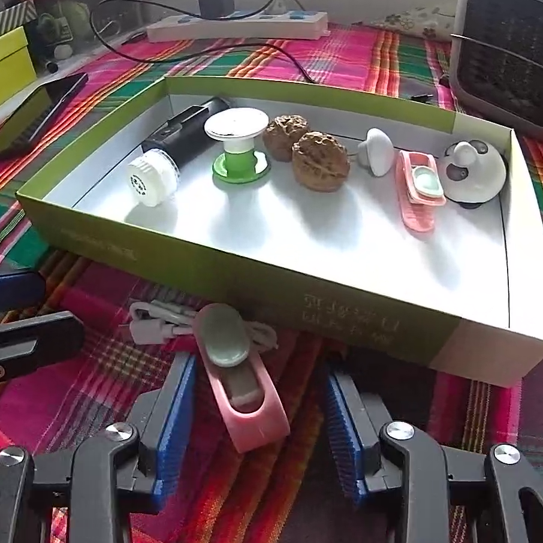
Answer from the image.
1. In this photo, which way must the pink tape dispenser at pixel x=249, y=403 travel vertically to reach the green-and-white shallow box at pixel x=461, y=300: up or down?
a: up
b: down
a
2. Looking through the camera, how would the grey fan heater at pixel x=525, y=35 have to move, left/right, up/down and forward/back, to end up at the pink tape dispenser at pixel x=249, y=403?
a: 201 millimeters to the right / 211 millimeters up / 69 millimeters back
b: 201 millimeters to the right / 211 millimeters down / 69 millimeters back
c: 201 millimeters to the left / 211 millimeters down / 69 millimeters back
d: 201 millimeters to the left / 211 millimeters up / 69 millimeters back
c
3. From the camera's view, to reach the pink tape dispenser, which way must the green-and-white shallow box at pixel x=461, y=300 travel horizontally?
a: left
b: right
a
